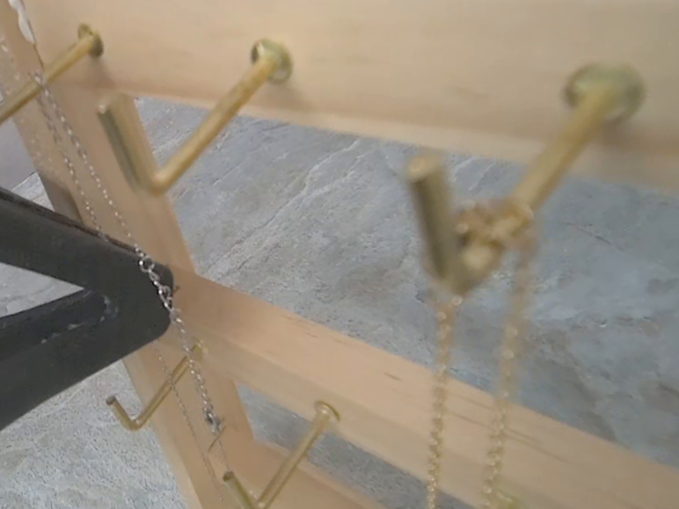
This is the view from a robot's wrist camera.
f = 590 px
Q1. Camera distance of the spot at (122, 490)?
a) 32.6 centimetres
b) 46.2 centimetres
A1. a

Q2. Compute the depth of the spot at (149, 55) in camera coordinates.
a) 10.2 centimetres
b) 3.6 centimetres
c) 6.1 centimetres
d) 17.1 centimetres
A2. a

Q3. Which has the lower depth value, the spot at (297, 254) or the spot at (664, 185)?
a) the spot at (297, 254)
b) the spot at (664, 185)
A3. b

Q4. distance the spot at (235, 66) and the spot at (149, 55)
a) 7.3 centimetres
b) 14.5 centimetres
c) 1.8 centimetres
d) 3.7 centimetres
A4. c

